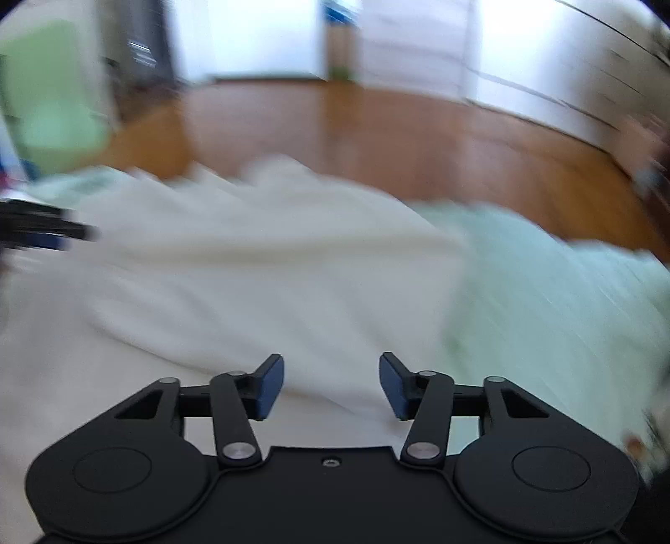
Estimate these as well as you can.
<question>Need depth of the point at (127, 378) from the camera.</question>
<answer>244 mm</answer>
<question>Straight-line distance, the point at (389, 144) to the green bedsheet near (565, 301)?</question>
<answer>515 mm</answer>
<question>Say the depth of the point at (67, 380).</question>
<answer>228 mm</answer>
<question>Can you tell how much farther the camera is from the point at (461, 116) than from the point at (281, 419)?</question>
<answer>583 mm</answer>
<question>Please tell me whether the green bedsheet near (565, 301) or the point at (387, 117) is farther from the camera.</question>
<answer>the point at (387, 117)</answer>
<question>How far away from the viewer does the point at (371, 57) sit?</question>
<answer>948 mm</answer>
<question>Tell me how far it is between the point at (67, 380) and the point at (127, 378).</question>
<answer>81 mm</answer>
